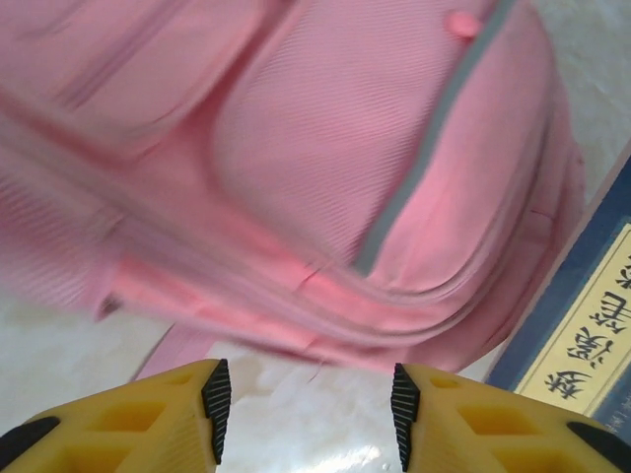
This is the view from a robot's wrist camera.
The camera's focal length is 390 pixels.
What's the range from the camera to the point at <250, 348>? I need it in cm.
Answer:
23.8 centimetres.
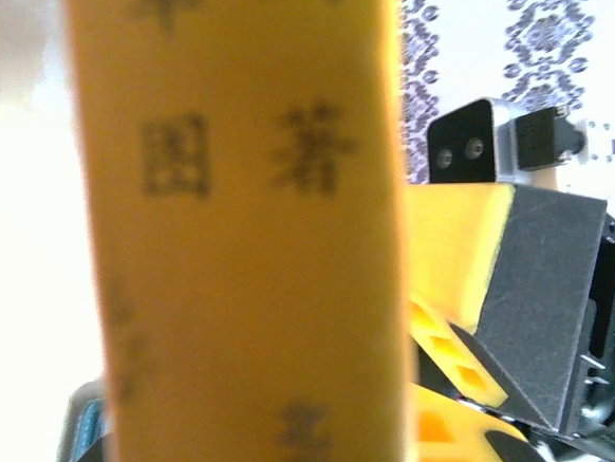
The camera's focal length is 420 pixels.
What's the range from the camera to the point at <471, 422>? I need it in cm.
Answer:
6.5 centimetres.
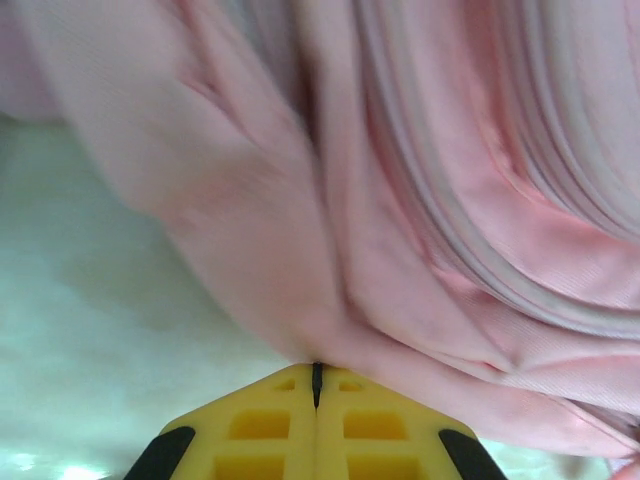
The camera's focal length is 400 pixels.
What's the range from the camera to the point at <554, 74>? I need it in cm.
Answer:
11.1 centimetres.
